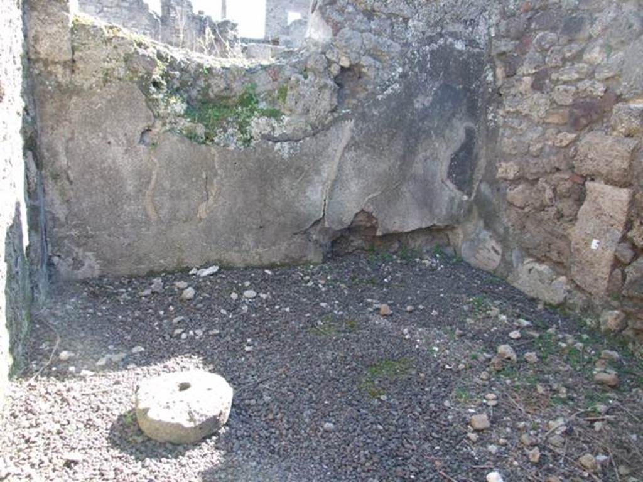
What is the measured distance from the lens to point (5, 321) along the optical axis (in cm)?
199

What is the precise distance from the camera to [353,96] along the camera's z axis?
3025mm

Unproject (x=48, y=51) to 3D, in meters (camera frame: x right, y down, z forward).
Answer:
(-1.35, -0.94, 2.51)

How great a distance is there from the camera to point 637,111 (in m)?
2.30

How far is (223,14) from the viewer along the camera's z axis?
1436cm

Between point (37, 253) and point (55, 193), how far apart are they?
337 millimetres

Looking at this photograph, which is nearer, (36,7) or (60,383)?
(60,383)

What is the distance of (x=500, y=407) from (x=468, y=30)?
226cm

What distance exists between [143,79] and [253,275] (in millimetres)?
1220

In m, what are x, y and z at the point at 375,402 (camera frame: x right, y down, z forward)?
(0.22, 0.66, 2.06)

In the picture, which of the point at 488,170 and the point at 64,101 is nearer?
the point at 64,101

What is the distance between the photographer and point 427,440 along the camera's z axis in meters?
1.88

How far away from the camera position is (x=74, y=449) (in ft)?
5.66

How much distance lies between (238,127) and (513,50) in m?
1.68

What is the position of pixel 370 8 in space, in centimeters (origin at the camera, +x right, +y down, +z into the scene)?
(29, -138, 299)

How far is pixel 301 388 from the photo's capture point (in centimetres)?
212

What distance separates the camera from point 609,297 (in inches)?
97.5

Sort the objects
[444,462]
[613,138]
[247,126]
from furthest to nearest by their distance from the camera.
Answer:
[247,126]
[613,138]
[444,462]

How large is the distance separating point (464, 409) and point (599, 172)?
1.36 metres

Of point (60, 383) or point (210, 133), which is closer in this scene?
point (60, 383)

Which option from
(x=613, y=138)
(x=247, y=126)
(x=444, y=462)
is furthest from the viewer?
(x=247, y=126)

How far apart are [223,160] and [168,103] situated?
1.36 ft

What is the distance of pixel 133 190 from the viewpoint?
2734 millimetres
